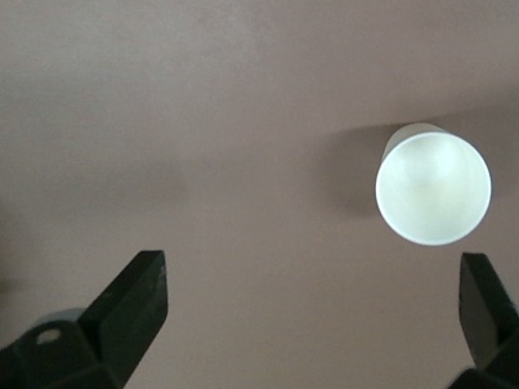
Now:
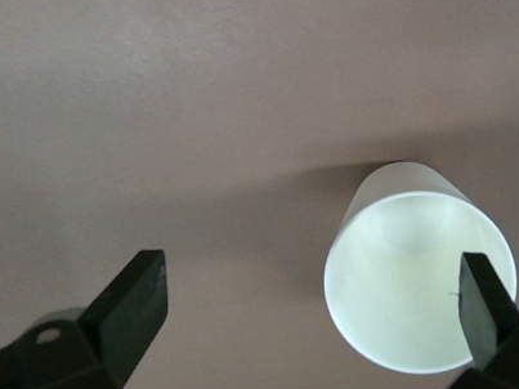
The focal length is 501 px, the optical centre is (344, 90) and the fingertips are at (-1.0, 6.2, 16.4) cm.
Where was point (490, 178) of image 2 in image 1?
[477, 133]
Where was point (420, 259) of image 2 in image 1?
[430, 189]
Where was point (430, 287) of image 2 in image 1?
[437, 205]
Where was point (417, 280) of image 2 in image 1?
[429, 201]
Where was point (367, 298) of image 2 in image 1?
[400, 208]
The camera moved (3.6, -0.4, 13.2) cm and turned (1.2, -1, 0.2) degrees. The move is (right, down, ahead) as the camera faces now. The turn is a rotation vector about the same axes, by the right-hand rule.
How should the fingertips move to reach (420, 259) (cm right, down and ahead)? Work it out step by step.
In image 1: (430, 189)
Lens distortion: small
Corrected for the turn = (430, 189) rotated by (-1.2, 1, -0.2) degrees = (440, 200)
Disparity in y = 200 - 259 = -59 px
Pixels from centre = 200 - 90 = 110 px
Depth = (focal length · move down - pixels from centre · move ahead) / disparity = (501 · (-0.4) - 110 · 13.2) / (-59) = (-200.4 - 1452) / (-59) = -1652.4 / (-59) = 28.0 cm
Right of the camera = (x - centre x) · depth / focal length = (420 - 344) · 28.0 / 501 = 4.2 cm
Down from the camera = (y - centre y) · depth / focal length = (259 - 90) · 28.0 / 501 = 9.4 cm
Offset = (right, down, depth) - fingertips = (4.2, 9.4, 28.0) - (-1.0, 6.2, 16.4) = (5.2, 3.2, 11.6) cm
Is that point where the fingertips would close? no
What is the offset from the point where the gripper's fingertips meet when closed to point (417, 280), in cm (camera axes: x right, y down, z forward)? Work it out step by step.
In image 1: (429, 201)
Lens distortion: small
Corrected for the turn = (429, 201) rotated by (-1.2, 1, -0.2) degrees = (439, 212)
Disparity in y = 212 - 280 = -68 px
Pixels from centre = 212 - 90 = 122 px
Depth = (focal length · move down - pixels from centre · move ahead) / disparity = (501 · (-0.4) - 122 · 13.2) / (-68) = (-200.4 - 1610.4) / (-68) = -1810.8 / (-68) = 26.6 cm
Right of the camera = (x - centre x) · depth / focal length = (417 - 344) · 26.6 / 501 = 3.9 cm
Down from the camera = (y - centre y) · depth / focal length = (280 - 90) · 26.6 / 501 = 10.1 cm
Offset = (right, down, depth) - fingertips = (3.9, 10.1, 26.6) - (-1.0, 6.2, 16.4) = (4.9, 3.9, 10.2) cm
Is that point where the fingertips would close? no
